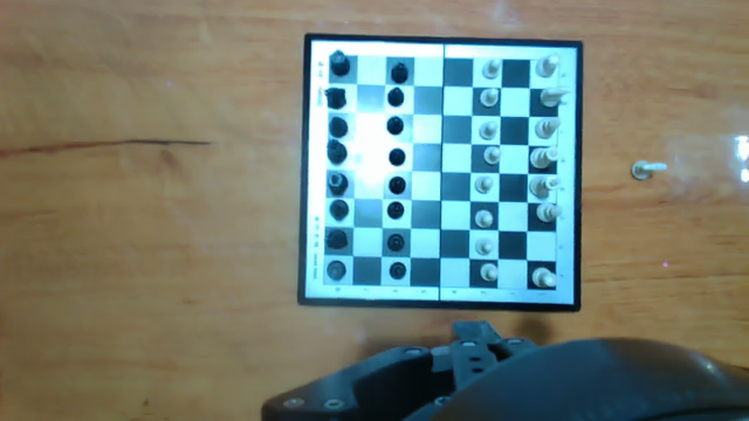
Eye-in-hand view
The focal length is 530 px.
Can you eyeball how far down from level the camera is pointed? 88°
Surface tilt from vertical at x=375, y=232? 89°
